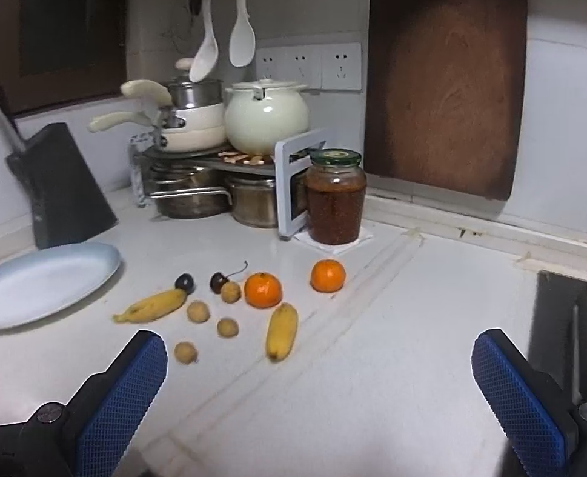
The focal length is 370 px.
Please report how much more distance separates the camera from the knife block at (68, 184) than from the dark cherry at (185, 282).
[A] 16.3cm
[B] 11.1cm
[B] 11.1cm
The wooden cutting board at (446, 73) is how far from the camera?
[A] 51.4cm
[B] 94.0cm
[A] 51.4cm
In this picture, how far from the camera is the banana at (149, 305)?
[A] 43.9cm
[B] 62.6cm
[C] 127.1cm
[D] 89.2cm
[A] 43.9cm
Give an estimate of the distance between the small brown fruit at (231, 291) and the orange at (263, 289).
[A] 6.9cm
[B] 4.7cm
[B] 4.7cm
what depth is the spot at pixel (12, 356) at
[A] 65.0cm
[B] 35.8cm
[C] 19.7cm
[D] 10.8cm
[B] 35.8cm
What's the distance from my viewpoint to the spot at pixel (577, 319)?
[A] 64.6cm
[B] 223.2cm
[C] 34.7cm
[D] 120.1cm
[C] 34.7cm
